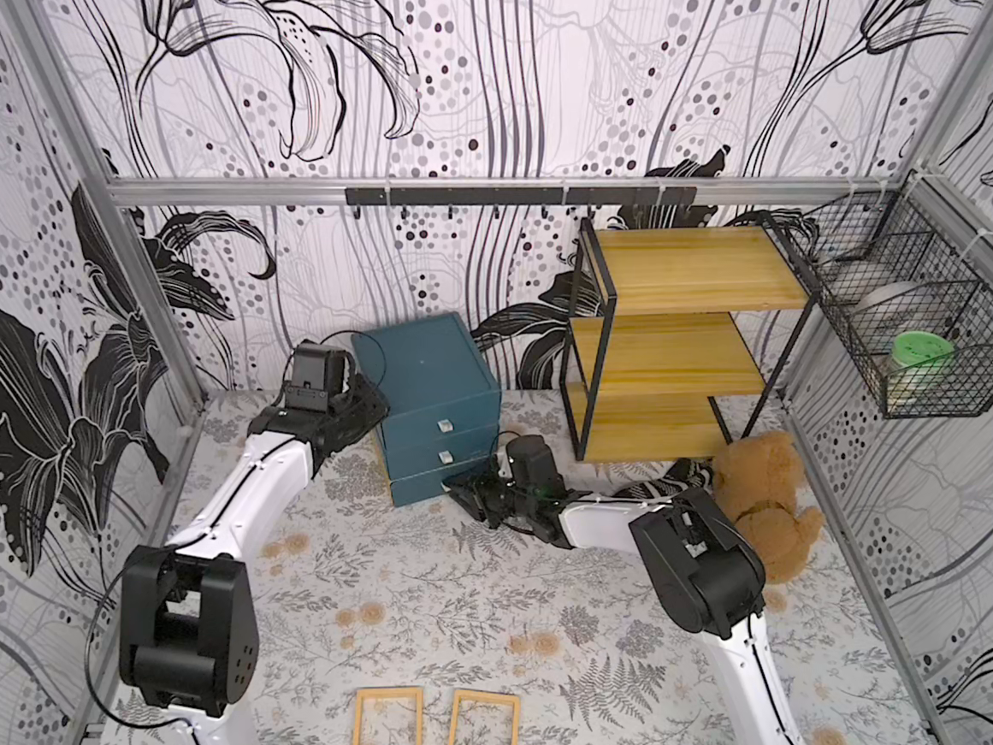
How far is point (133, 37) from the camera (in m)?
0.792
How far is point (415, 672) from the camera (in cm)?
88.7
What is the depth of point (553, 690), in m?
0.870
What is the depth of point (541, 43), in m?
0.806
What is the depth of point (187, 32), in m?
0.789
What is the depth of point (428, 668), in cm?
88.8
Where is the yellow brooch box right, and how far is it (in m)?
(485, 726), 0.840 m
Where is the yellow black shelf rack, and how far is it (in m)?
(677, 339), 1.082 m
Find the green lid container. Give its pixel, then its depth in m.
(911, 348), 0.809 m
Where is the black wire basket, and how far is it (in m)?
(922, 304), 0.802 m
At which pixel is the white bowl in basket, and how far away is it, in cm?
(878, 293), 83.5 cm
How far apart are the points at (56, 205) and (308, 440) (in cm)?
55.0
